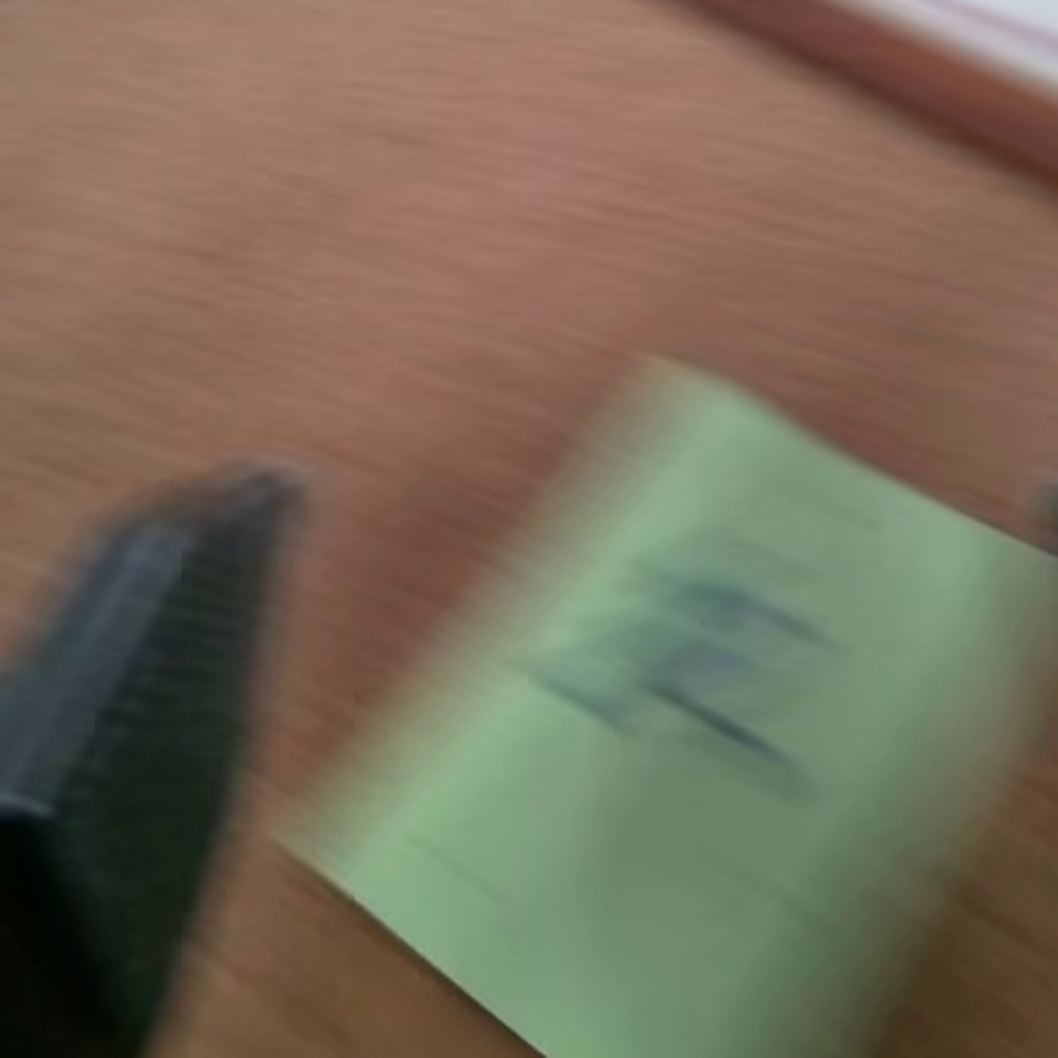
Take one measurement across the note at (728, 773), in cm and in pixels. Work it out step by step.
Physical size ≈ 6.0 cm
Edges: (461, 629), (937, 886)
Apparent size = √((937 − 461)² + (886 − 629)²) = 541 px
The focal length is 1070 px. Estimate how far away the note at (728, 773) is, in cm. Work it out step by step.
Depth = focal length × physical size ÷ apparent size = 1070 × 6.0 ÷ 541 = 11.9 cm
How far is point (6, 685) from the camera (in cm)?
6.4
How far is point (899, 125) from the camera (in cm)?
16.7
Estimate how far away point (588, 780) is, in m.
0.12
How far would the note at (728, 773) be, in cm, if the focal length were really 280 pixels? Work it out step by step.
Depth = focal length × physical size ÷ apparent size = 280 × 6.0 ÷ 541 = 3.1 cm
